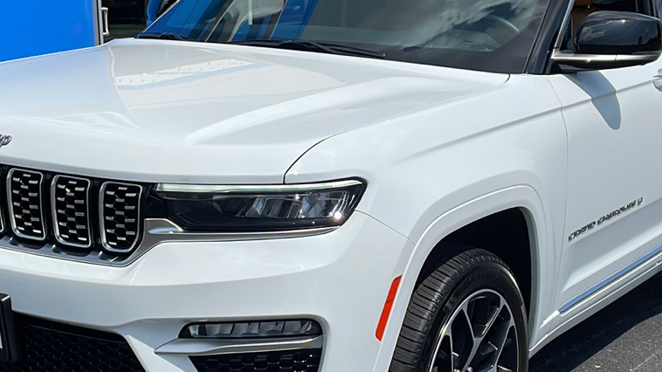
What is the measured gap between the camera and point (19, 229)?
317 centimetres

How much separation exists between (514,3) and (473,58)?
355mm

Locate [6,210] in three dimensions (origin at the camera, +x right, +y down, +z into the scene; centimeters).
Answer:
(-87, 7, 319)

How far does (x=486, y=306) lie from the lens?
11.8 feet

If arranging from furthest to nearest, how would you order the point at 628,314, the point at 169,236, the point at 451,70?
the point at 628,314
the point at 451,70
the point at 169,236

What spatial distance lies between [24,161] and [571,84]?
6.24 feet

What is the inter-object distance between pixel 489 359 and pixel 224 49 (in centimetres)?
156

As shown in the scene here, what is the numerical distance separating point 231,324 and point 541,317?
1.40 meters

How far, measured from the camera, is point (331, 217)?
2.96 m

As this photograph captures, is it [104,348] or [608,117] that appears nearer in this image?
[104,348]

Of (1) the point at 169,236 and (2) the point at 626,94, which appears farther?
(2) the point at 626,94

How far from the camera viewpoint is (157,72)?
3939 mm

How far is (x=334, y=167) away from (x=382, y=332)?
46cm

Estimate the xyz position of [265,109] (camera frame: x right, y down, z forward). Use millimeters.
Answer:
(-177, -208, 3251)

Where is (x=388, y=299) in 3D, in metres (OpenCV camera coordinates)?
(0.15, 0.29, 3.05)

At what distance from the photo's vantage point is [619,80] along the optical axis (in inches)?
173

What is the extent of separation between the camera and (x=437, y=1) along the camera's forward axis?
14.1 ft

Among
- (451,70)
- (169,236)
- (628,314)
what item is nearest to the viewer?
(169,236)

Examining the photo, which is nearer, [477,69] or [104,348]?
[104,348]

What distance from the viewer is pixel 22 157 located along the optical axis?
3.12 metres

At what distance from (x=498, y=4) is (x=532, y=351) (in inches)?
48.2

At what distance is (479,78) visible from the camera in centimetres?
382

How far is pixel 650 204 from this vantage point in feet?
15.4
